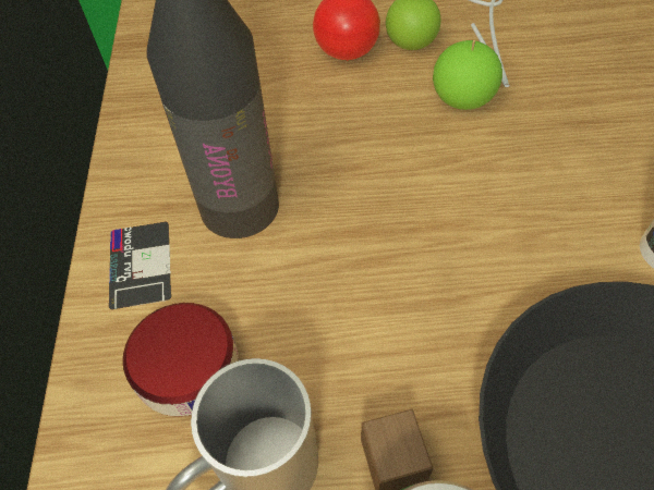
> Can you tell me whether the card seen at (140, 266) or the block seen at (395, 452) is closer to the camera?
The block.
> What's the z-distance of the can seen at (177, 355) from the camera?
Approximately 468 mm.
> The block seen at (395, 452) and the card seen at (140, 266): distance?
Approximately 284 mm.
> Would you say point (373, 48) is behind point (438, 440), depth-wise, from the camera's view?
Yes.
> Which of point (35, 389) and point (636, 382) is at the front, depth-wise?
Point (636, 382).
